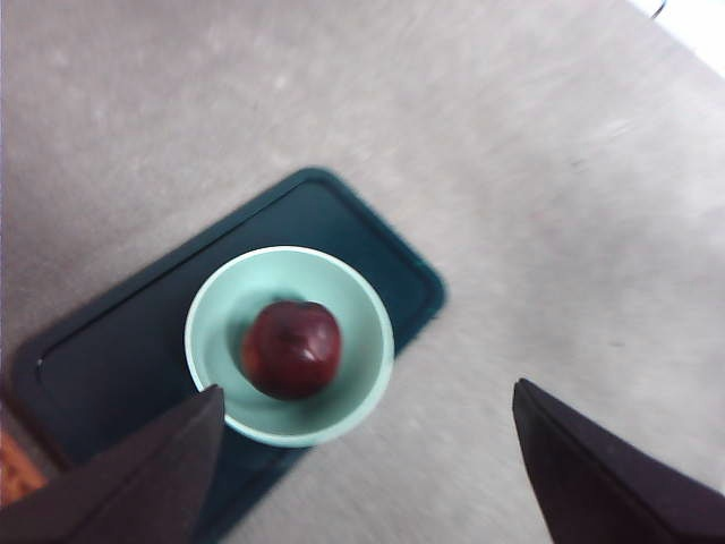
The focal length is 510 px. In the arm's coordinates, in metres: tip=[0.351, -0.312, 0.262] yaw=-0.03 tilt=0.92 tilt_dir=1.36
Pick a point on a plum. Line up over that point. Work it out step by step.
Plum: at (291, 350)
Going straight down, the gripper lands at: (286, 513)
Offset right in the picture ≈ -0.009 m
Offset up in the picture ≈ 0.080 m
Picture right, in the arm's axes = (cos(yaw), sin(yaw)) = (cos(-0.03), sin(-0.03)) = (1.000, -0.030)
Picture up, in the arm's axes = (-sin(yaw), cos(yaw)) = (0.030, 1.000)
Move = offset right · picture right + offset up · picture up = -0.009 · (1.000, -0.030) + 0.080 · (0.030, 1.000) = (-0.007, 0.080) m
Target = tip + move = (0.351, -0.312) + (-0.007, 0.080) = (0.344, -0.232) m
Length of the move = √((-0.007)² + 0.080²) = 0.080 m
Lined up to begin with (within 0.02 m)? 0.080 ≥ 0.02, so no
